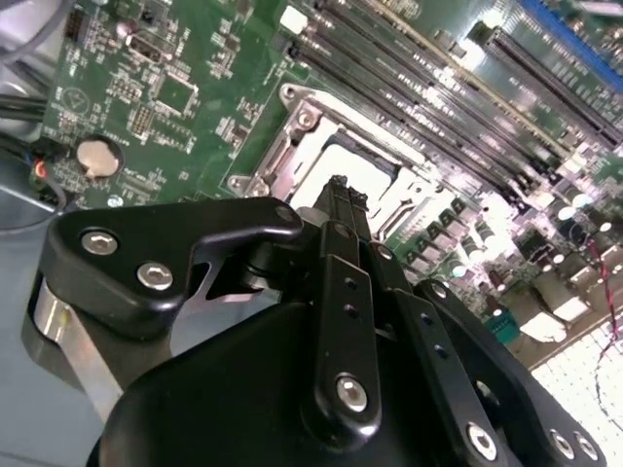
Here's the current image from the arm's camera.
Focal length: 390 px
Pixel 534,380 from pixel 353,199, distance? (Unit: cm) Number only. 8.5
What distance is there between pixel 361,60 and pixel 460,28? (Unit: cm) Number only. 4.4
What's the distance from my viewpoint to pixel 353,199? (Unit: cm) Number only. 15.1
